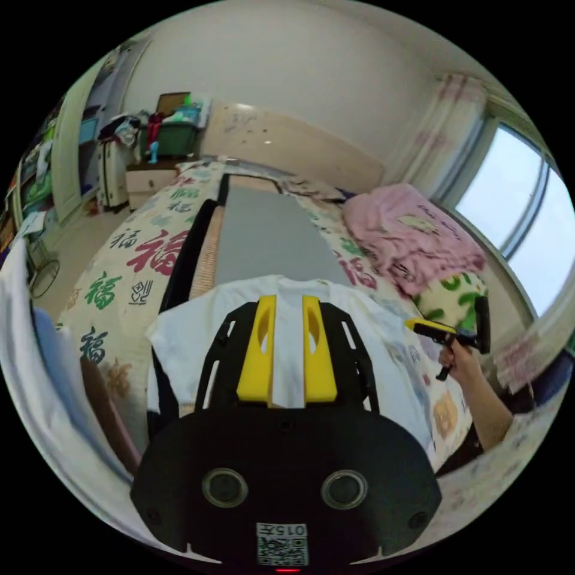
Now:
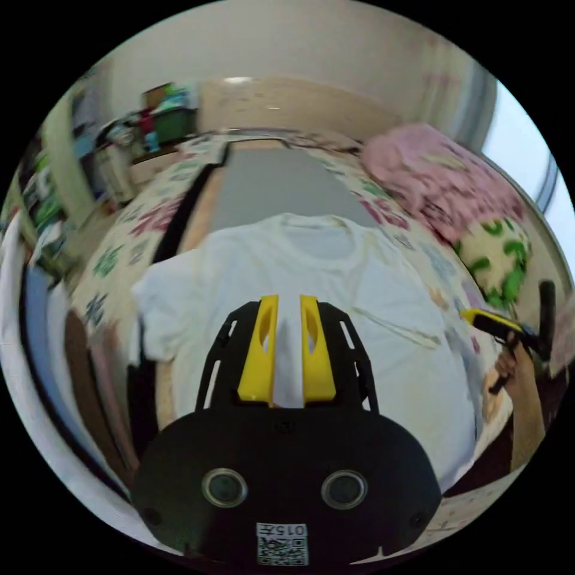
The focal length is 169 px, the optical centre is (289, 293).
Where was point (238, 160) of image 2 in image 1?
[235, 199]
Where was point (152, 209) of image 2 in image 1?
[151, 240]
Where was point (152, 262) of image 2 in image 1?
[159, 310]
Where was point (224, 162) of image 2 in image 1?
[223, 199]
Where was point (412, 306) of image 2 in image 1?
[375, 359]
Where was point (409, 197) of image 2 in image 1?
[380, 258]
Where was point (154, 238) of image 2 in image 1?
[156, 280]
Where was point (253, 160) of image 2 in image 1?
[249, 203]
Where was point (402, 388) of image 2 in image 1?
hidden
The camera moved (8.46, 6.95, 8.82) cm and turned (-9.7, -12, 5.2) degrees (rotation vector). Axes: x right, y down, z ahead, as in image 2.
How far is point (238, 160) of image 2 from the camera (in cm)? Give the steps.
Match in image 1: (235, 199)
Lens distortion: too large to triangulate
Depth by eye: about 71.1 cm
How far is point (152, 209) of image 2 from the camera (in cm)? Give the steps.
Match in image 1: (151, 240)
Lens distortion: too large to triangulate
Depth by eye: about 45.1 cm
